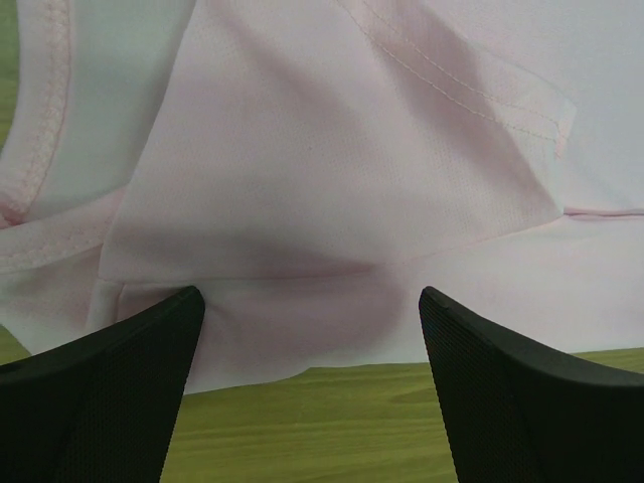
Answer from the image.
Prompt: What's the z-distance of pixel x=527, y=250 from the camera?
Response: 8 inches.

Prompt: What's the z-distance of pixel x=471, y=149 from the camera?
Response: 7 inches.

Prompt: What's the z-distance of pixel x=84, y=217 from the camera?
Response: 5 inches.

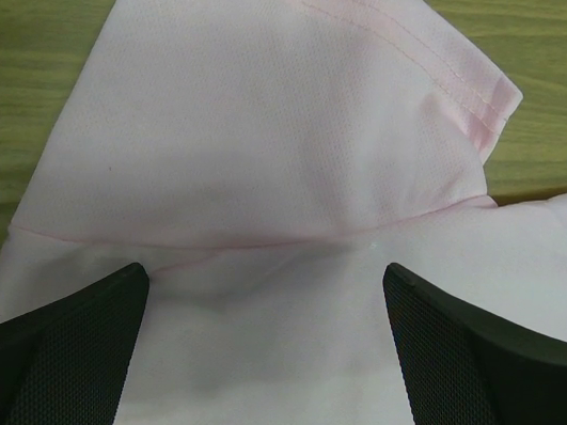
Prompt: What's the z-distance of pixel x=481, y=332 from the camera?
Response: 3 inches.

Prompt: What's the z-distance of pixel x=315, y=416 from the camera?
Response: 7 inches.

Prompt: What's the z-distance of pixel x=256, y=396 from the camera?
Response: 7 inches.

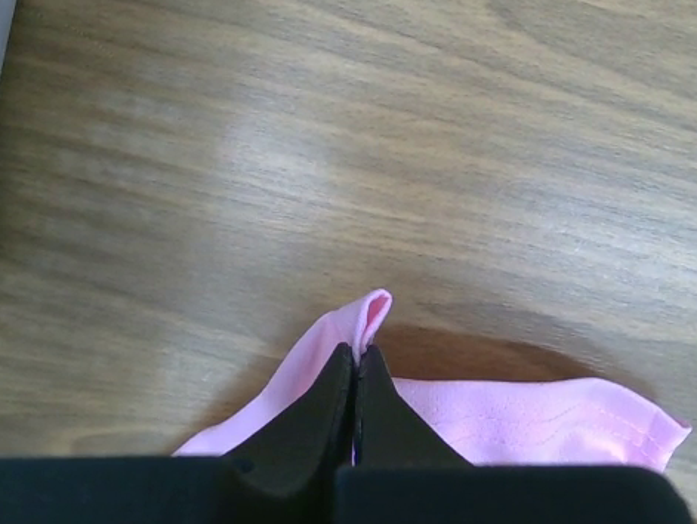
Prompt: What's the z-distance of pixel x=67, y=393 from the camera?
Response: 8 inches.

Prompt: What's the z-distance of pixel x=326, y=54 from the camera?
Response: 7 inches.

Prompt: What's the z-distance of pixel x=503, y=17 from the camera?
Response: 7 inches.

